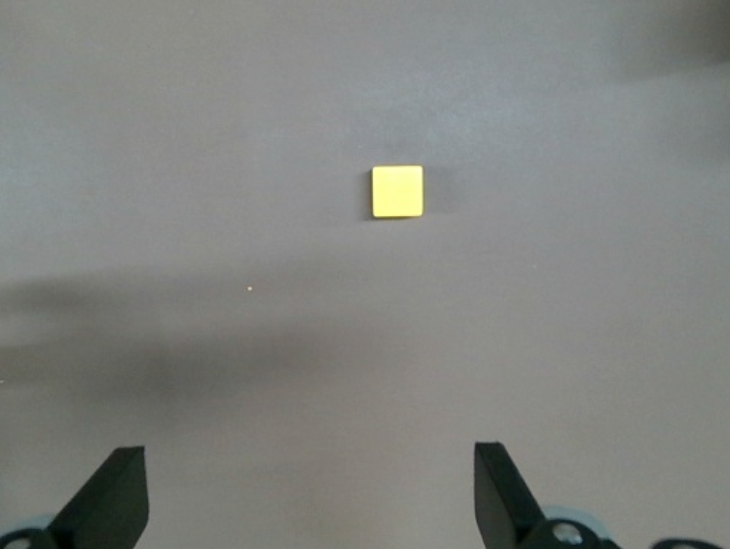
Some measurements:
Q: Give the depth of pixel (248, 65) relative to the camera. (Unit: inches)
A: 22.5
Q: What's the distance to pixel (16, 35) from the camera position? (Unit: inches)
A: 22.3
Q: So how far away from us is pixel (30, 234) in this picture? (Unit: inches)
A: 23.8
